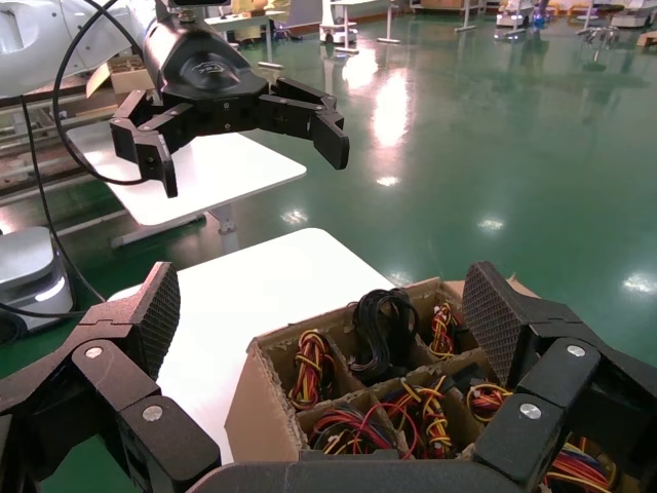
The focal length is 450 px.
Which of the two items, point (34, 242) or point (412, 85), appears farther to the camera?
point (412, 85)

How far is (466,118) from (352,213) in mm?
1744

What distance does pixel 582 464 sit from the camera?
36.6cm

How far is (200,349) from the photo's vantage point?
2.646 feet

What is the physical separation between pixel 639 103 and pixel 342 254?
3.938 m

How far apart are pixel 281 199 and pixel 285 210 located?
0.389ft

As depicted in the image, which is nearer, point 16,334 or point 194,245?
point 16,334

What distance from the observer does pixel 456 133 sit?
3.412m

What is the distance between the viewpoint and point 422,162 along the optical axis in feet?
9.793

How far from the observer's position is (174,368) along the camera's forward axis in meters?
0.770

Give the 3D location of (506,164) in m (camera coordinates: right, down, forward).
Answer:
(1.130, -0.521, 2.964)

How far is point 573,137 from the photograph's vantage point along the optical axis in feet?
10.964

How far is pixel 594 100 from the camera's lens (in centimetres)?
396.6

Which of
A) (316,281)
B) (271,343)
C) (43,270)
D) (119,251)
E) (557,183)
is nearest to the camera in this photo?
(271,343)

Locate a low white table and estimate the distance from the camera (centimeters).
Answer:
(232, 298), 92.9 centimeters

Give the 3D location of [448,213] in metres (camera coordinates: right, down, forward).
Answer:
(0.634, -0.178, 2.464)

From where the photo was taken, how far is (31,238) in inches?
64.39

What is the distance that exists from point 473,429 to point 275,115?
31.8 cm
